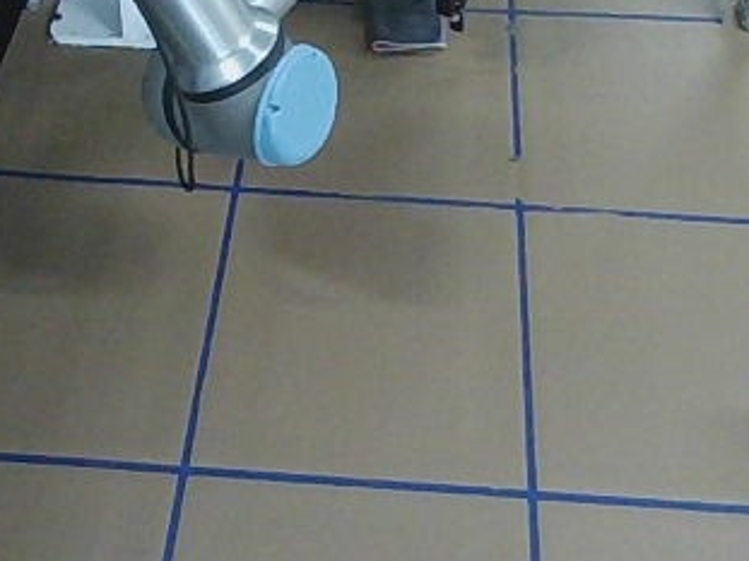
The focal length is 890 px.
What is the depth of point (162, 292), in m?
1.154
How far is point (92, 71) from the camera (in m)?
1.384
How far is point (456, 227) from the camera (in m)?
1.214
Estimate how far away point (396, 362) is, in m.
1.099
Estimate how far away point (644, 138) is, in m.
1.306
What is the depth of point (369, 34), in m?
1.414
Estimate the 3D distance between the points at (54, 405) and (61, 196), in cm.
31.6
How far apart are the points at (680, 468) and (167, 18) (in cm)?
75.3
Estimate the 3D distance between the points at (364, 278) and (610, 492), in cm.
39.7
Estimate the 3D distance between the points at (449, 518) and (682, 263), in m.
0.473
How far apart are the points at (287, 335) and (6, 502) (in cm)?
37.2
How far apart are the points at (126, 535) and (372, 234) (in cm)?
48.3
